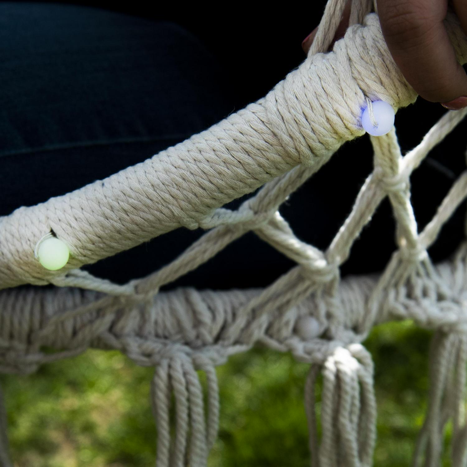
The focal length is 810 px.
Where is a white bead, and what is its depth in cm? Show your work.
Position in the image: (379, 117)
Endpoints: (370, 134), (387, 103)
Size in the image = sqrt((387 - 370)**2 + (134 - 103)**2) = 35 px
Real size ~ 1.5 cm
Distance from the camera = focal length * real size / size in the image = 810 * 1.5 / 35 = 34.7 cm
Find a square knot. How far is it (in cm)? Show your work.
Position in the image: (320, 271)
Endpoints: (302, 268), (339, 272)
Size in the image = sqrt((339 - 302)**2 + (272 - 268)**2) = 37 px
Real size ~ 2.2 cm
Distance from the camera = focal length * real size / size in the image = 810 * 2.2 / 37 = 48.2 cm
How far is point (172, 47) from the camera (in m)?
0.572
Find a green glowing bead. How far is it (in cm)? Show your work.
Position in the image: (53, 254)
Endpoints: (51, 238), (55, 270)
Size in the image = sqrt((55 - 51)**2 + (270 - 238)**2) = 32 px
Real size ~ 1.5 cm
Distance from the camera = focal length * real size / size in the image = 810 * 1.5 / 32 = 38.0 cm
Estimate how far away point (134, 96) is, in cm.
51.2
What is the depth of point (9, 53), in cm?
50.9
